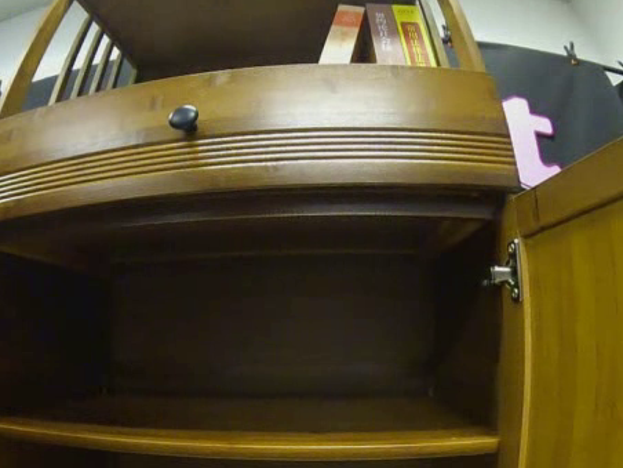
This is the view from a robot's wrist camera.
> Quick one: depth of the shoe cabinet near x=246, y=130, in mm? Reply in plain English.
Along the camera's viewing axis, the shoe cabinet near x=246, y=130 is 398 millimeters out.
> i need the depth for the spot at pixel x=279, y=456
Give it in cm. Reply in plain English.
The camera sees the spot at pixel x=279, y=456 at a depth of 32.9 centimeters.
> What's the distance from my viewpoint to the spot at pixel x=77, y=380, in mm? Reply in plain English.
The spot at pixel x=77, y=380 appears at a camera distance of 616 millimeters.
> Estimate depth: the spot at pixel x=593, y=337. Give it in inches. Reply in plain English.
The camera is separated from the spot at pixel x=593, y=337 by 9.1 inches.
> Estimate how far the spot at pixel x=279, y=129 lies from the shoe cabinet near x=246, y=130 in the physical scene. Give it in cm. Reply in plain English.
From the shoe cabinet near x=246, y=130 to the spot at pixel x=279, y=129 it is 3.0 centimeters.
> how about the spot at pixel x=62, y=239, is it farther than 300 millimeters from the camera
yes
